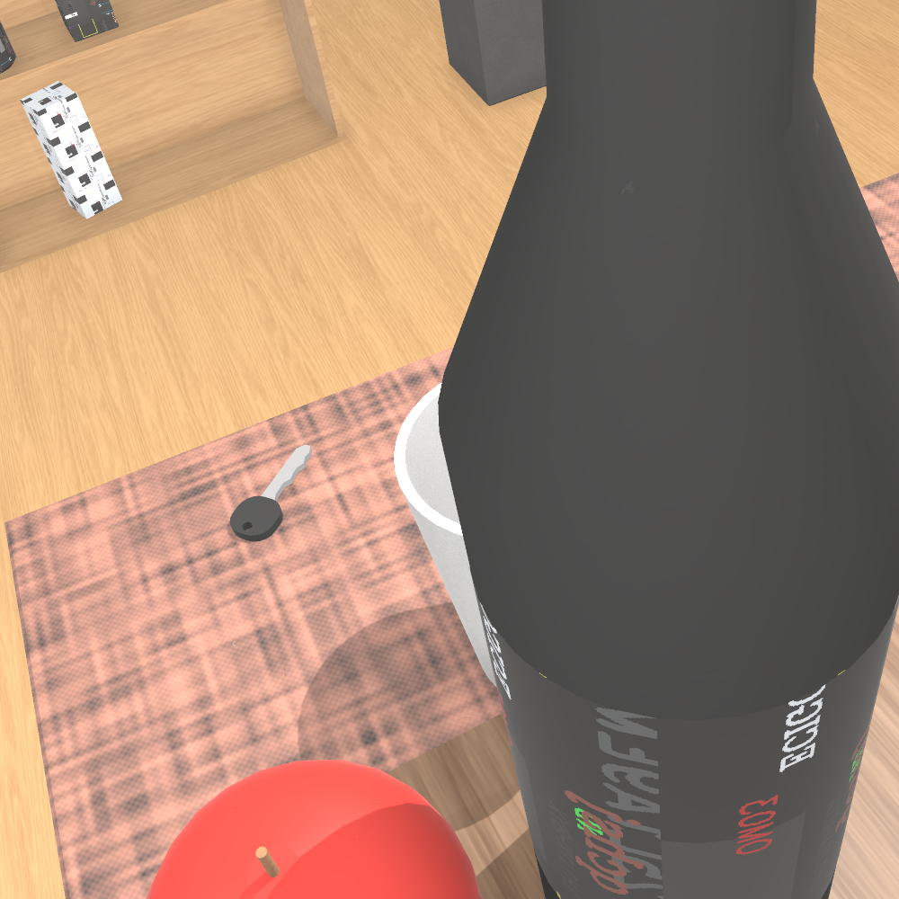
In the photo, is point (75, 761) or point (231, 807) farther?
point (75, 761)

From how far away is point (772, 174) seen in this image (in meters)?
0.131

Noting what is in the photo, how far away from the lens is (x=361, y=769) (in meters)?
0.277

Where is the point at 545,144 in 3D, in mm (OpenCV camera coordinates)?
(12, -38, 141)

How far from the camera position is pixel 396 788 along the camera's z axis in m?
0.273

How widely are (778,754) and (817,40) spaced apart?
1962 mm

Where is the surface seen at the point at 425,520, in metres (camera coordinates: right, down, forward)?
(-0.006, 0.018, 0.288)

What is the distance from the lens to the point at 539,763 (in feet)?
0.710

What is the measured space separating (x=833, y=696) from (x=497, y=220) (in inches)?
61.61

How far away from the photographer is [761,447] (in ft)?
0.468

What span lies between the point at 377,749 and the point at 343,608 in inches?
2.21

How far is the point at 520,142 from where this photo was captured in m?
1.836

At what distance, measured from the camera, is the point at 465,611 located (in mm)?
322

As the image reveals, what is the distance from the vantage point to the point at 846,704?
0.188m

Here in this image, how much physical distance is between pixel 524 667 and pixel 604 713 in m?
0.016

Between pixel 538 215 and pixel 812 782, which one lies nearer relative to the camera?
pixel 538 215

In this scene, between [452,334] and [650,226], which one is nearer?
[650,226]

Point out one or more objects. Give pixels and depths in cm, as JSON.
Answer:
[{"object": "key", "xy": [266, 505], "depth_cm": 42.2}]
